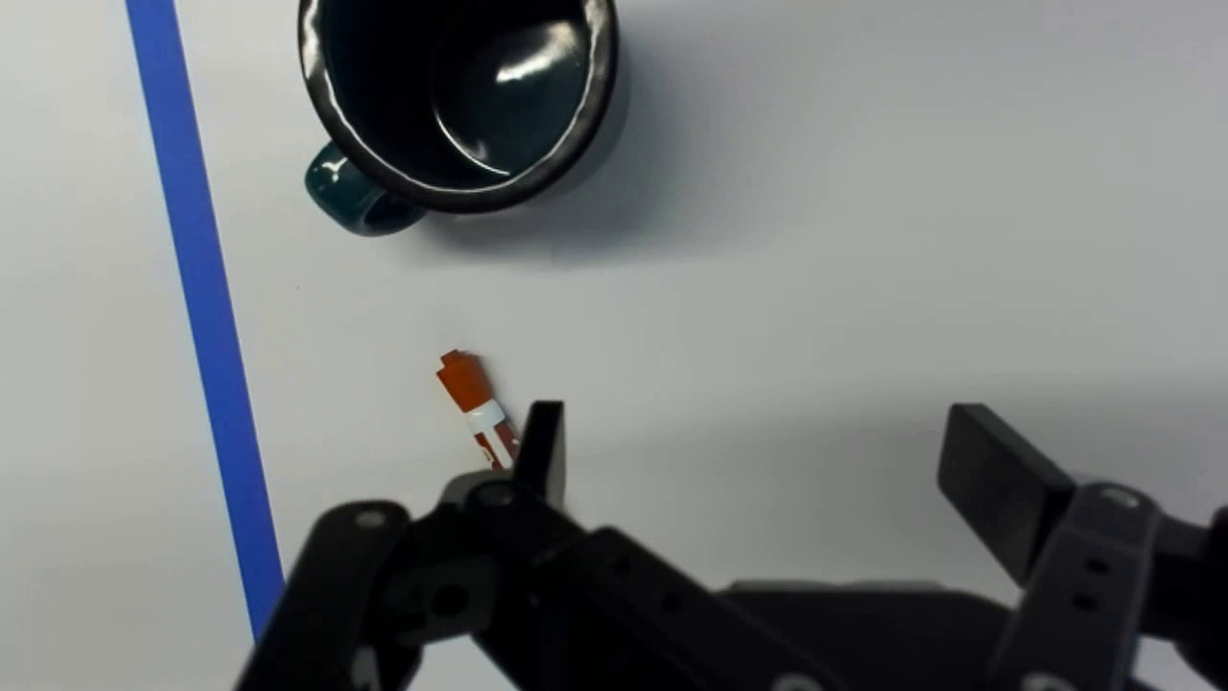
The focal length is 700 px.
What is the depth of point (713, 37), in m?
0.29
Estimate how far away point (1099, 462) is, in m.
0.31
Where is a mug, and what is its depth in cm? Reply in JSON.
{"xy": [462, 84], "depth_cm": 29.1}
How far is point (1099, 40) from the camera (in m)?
0.28
